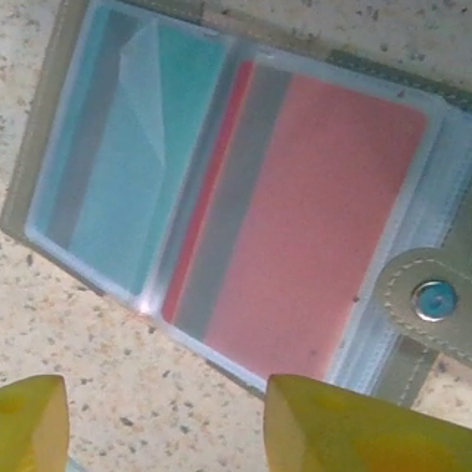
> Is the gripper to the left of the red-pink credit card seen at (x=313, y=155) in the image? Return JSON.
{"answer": true}
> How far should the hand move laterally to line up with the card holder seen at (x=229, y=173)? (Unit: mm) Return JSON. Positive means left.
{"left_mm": -20}
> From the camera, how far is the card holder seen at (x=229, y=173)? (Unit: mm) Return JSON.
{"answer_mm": 172}
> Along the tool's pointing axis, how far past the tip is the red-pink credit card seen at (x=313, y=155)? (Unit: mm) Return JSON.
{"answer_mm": 78}
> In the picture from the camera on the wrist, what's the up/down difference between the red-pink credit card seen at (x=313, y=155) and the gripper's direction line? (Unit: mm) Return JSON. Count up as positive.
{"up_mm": 11}
